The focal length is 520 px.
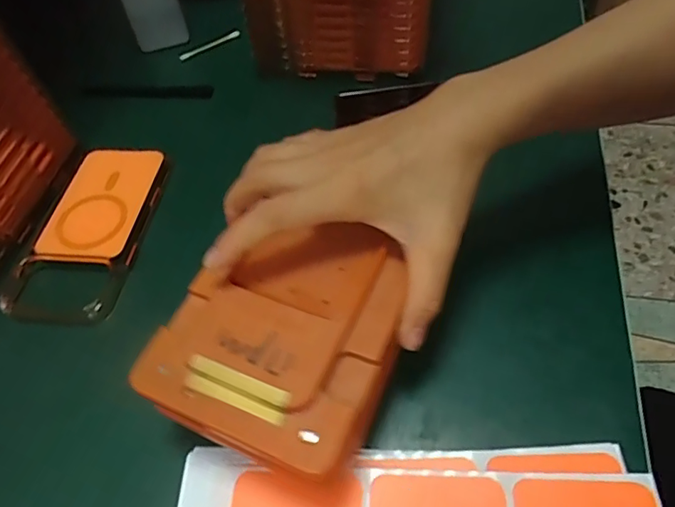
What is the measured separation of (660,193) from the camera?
136.5 cm

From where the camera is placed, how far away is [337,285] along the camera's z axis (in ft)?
0.90

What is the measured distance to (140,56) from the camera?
0.55 meters

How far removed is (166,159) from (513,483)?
14.12 inches

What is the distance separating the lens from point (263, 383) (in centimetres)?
24.5

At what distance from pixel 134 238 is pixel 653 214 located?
4.352 feet

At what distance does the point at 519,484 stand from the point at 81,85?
1.690 ft

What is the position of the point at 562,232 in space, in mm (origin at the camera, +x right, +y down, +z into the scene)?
(166, -15, 381)

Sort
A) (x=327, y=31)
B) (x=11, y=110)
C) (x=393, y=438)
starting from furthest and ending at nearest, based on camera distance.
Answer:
(x=327, y=31)
(x=11, y=110)
(x=393, y=438)

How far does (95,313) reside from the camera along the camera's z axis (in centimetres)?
37.0

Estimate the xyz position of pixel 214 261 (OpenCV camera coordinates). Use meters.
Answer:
(-0.064, 0.004, 0.271)

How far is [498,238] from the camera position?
0.39 metres

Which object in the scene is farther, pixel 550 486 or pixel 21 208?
pixel 21 208

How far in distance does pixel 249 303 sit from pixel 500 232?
209 mm

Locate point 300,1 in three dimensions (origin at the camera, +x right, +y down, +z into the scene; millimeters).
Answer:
(-32, -217, 447)

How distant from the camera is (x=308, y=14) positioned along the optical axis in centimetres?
45.6

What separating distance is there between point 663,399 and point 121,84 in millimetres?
609

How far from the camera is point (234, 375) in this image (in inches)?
9.86

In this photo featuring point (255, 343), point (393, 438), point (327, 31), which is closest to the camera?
point (255, 343)

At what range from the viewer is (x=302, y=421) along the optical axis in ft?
0.78

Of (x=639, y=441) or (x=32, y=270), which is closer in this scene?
(x=639, y=441)

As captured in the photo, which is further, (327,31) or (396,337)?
(327,31)

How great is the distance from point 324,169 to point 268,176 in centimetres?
3.4
